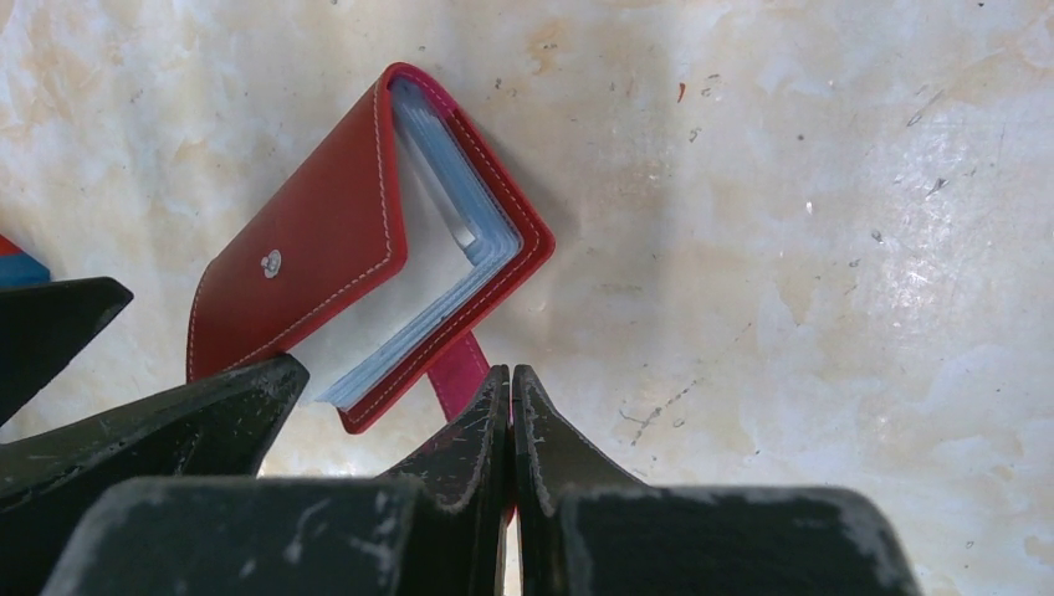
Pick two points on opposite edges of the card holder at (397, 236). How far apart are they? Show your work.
True size ≈ 7.0 cm
Edges: (276, 195), (438, 357)
Size in the image = √((438 − 276)² + (357 − 195)²) = 229 px
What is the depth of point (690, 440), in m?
0.174
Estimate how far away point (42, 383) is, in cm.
18.2
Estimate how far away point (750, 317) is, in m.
0.157
